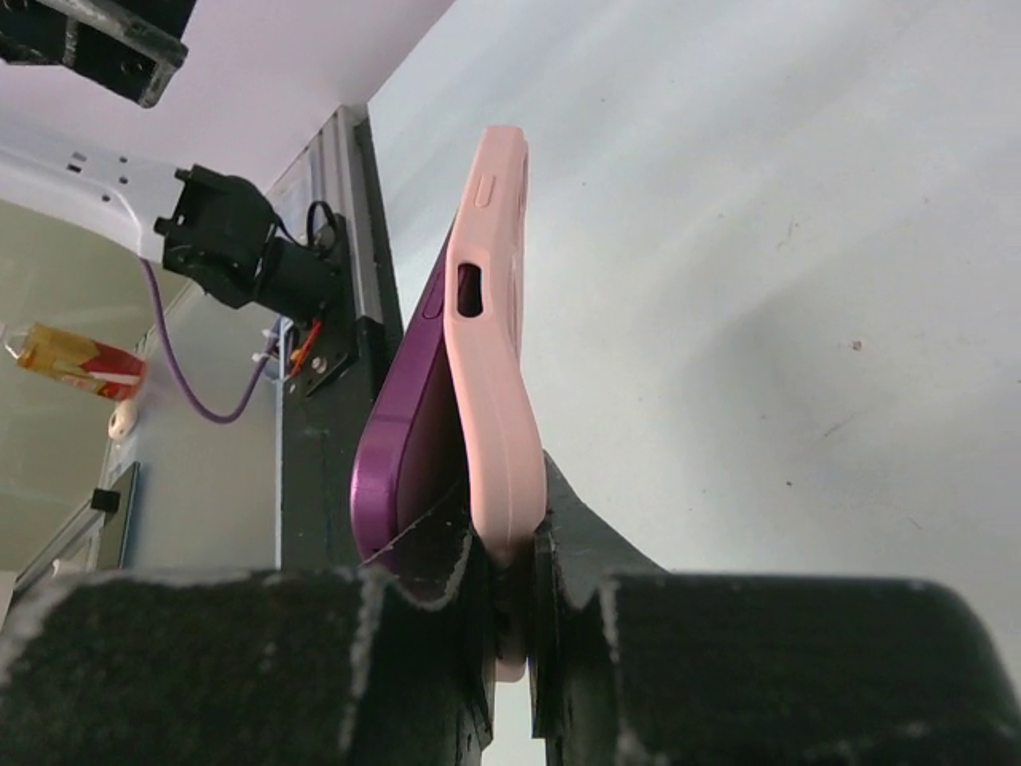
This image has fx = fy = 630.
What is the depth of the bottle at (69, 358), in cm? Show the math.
Physical size ≈ 6.5 cm
Endpoints: (62, 381), (77, 335)
Size in pixels = √((77 - 62)² + (381 - 335)²) = 48 px
Distance from the camera = focal length · physical size / size in pixels = 630 · 6.5 / 48 = 85.3 cm
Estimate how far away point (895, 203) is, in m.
0.262
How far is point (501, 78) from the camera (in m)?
0.524
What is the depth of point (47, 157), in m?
0.417
